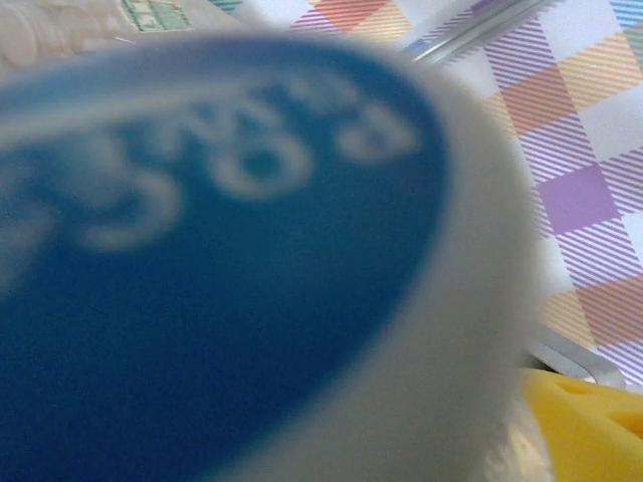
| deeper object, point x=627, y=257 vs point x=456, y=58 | Point x=456, y=58. |
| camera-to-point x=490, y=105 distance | 0.683 metres. |
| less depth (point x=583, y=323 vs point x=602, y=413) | Point x=602, y=413. |
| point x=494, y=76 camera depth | 0.680 metres. |
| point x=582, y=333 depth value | 0.594 metres. |
